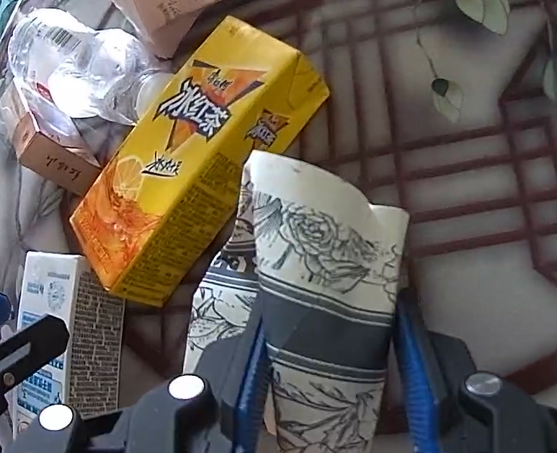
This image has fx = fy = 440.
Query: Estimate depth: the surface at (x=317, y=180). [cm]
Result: Approximately 10.9 centimetres.
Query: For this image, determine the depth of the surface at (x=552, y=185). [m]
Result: I'd say 0.146 metres.
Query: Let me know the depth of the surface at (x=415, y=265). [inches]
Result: The surface at (x=415, y=265) sits about 6.5 inches away.
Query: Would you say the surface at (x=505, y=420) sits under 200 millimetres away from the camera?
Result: Yes
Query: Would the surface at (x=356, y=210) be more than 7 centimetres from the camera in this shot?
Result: Yes
